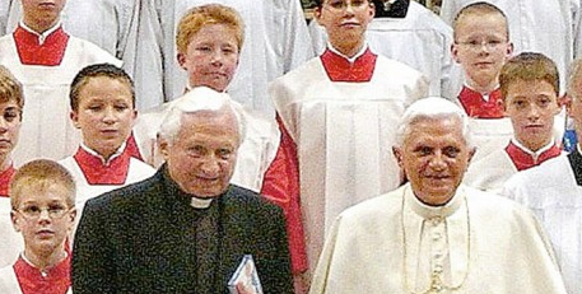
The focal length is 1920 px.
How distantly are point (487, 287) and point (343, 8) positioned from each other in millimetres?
1847

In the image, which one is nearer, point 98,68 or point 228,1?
point 98,68

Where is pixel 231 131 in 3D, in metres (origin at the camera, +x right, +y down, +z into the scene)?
(-0.15, -0.04, 4.84)

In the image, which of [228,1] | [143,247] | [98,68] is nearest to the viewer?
[143,247]

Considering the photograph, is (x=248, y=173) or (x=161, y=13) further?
(x=161, y=13)

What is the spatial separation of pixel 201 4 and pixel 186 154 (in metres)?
2.31

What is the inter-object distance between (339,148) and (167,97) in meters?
1.01

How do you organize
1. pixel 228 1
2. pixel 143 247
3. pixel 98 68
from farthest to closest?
pixel 228 1, pixel 98 68, pixel 143 247

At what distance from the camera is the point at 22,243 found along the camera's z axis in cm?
587

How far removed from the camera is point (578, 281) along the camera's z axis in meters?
5.32

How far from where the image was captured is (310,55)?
7606 mm

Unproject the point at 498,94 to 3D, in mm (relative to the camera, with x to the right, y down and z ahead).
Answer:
(732, -184, 6749)

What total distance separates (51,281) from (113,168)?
557 mm

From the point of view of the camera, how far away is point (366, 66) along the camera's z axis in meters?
6.69

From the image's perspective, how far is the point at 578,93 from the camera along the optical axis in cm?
525

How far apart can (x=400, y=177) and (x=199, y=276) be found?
1.99 metres

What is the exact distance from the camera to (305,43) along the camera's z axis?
7557 mm

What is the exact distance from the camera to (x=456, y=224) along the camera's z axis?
512 cm

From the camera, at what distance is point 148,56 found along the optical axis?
293 inches

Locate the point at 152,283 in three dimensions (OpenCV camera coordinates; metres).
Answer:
(-0.35, 0.34, 4.84)

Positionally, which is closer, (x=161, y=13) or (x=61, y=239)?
(x=61, y=239)

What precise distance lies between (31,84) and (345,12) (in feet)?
3.70

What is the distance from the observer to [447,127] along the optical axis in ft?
16.4
